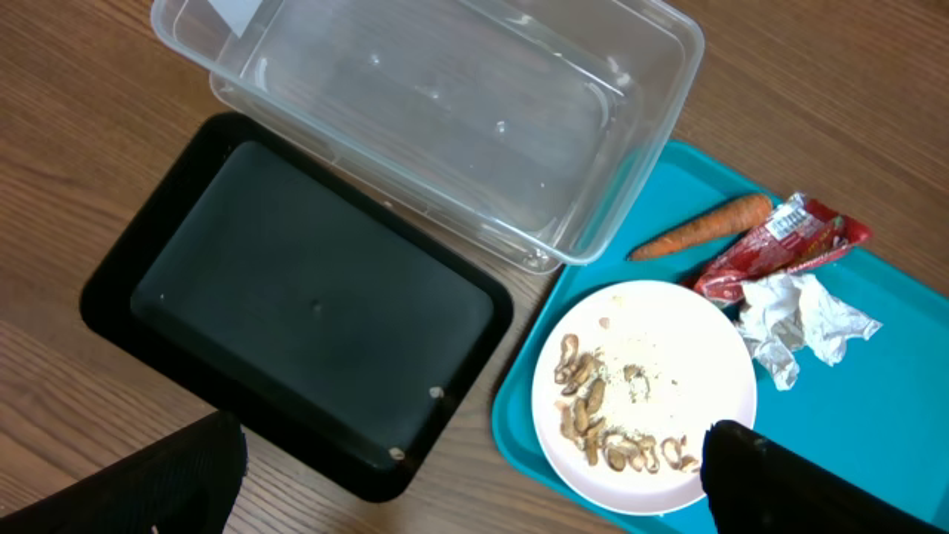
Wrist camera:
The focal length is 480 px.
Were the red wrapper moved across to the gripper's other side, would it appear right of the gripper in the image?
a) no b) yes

a

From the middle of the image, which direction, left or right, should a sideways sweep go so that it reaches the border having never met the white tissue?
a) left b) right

a

